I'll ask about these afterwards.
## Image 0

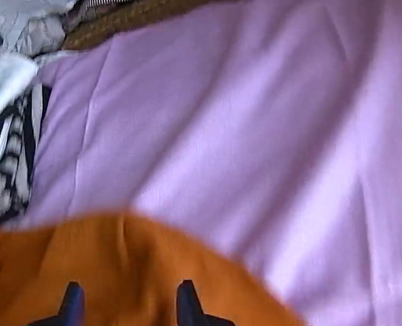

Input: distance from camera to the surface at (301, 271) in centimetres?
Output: 19.3 cm.
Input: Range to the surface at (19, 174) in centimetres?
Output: 32.6 cm.
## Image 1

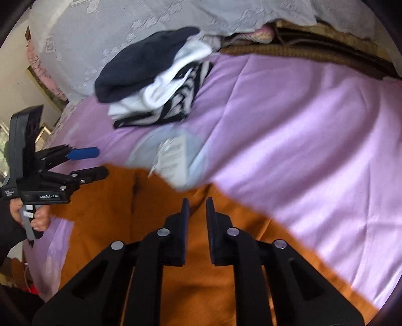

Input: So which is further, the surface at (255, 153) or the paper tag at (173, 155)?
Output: The paper tag at (173, 155).
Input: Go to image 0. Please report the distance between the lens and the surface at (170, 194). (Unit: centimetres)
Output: 25.2 cm.
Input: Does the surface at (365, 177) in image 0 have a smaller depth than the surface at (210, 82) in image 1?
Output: Yep.
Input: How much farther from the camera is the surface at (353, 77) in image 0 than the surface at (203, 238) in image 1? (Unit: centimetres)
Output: 10.8 cm.
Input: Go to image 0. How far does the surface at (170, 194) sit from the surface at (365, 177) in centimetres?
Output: 13.7 cm.
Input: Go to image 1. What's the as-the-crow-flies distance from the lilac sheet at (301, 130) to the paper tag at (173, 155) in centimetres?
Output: 17.6 cm.
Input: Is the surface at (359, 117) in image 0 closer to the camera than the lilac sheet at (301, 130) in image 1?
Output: Nope.
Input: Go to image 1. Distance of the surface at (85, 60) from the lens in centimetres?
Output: 47.7 cm.
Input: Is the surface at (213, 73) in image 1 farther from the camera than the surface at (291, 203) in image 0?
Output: Yep.
